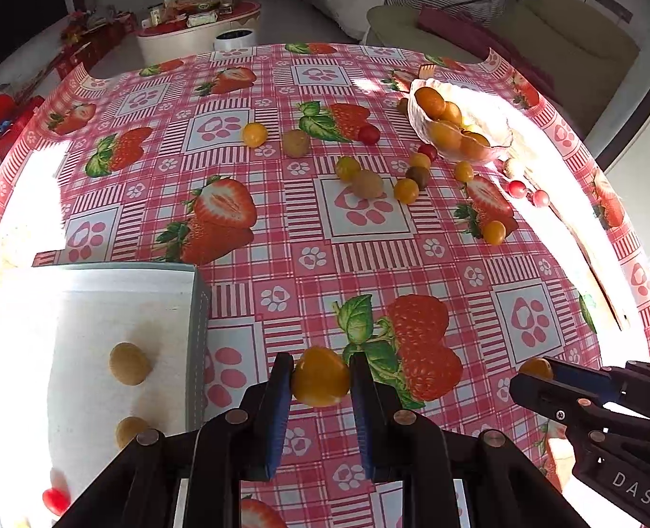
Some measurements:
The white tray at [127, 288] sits 17.7 cm from the camera.
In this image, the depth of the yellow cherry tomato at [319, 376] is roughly 10.4 cm.
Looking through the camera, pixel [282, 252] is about 20.9 cm away.
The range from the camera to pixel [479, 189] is 26.5 cm.
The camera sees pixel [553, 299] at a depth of 21.3 cm.
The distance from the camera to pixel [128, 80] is 33.8 cm.
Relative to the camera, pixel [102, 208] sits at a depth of 21.6 cm.
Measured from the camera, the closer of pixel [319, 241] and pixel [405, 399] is pixel [405, 399].
